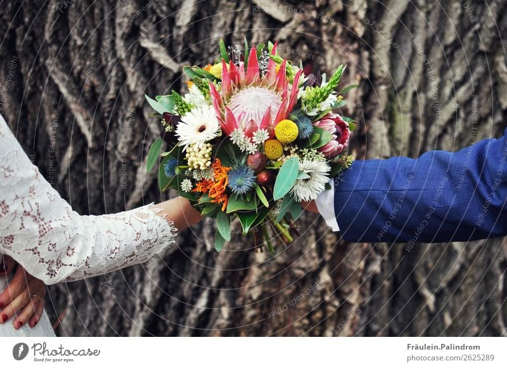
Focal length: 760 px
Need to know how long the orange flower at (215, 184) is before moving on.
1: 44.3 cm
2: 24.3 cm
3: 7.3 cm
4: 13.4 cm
3
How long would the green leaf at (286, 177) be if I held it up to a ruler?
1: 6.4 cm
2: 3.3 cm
1
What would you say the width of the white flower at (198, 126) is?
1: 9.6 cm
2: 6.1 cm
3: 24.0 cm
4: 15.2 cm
2
